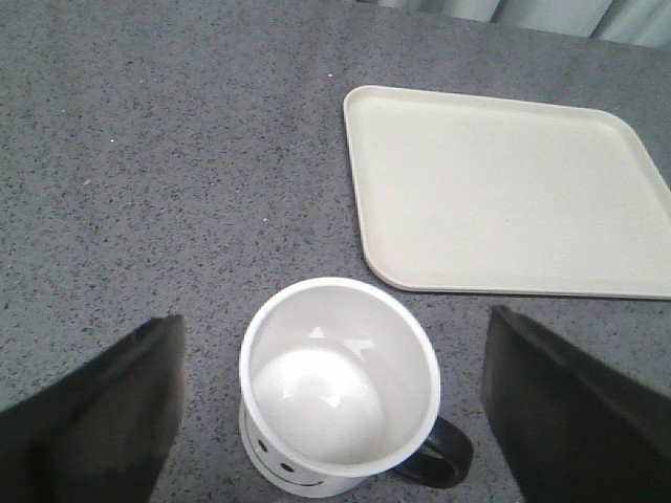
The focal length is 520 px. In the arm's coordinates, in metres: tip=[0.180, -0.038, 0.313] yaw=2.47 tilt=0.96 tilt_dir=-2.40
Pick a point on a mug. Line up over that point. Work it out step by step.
Mug: pixel (341, 376)
Where the gripper would land: (237, 492)
Error right in the picture ≈ 0.055 m
Error up in the picture ≈ 0.066 m
Picture right, in the arm's axes = (cos(yaw), sin(yaw)) = (cos(2.47), sin(2.47)) = (-0.783, 0.622)
Picture up, in the arm's axes = (-sin(yaw), cos(yaw)) = (-0.622, -0.783)
Move = error right × picture right + error up × picture up = 0.055 × (-0.783, 0.622) + 0.066 × (-0.622, -0.783) = (-0.084, -0.017) m
Goal = tip + move = (0.180, -0.038) + (-0.084, -0.017) = (0.096, -0.055) m
Length of the move = √((-0.084)² + (-0.017)²) = 0.086 m
Lined up before the move (within 0.02 m)? 0.086 ≥ 0.02, so no
